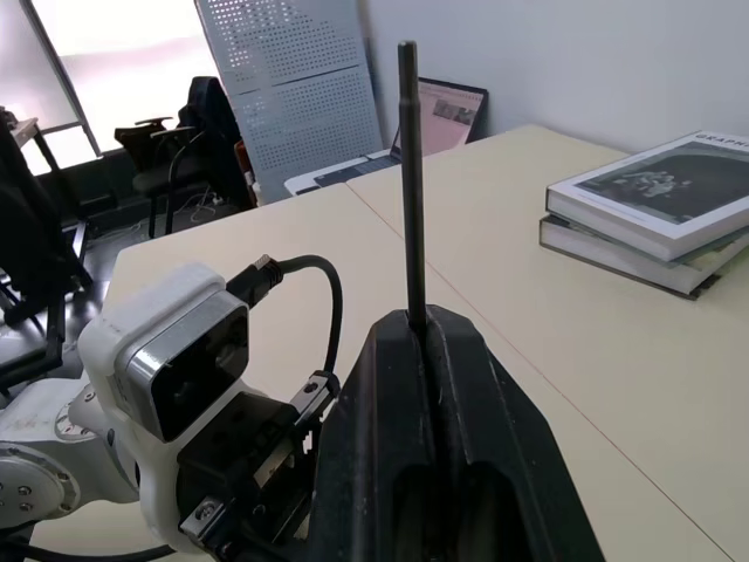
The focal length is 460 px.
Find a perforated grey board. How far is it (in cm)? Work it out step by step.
Location: (294, 88)
Endpoints: (229, 102), (365, 55)
Apparent size = sqrt((365 - 229)^2 + (102 - 55)^2) = 144 px
Actual size: about 43.7 cm
Depth = focal length * actual size / apparent size = 460 * 43.7 / 144 = 139.6 cm
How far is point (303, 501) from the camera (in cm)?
18.8
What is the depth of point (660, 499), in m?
0.270
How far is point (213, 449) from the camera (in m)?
0.165
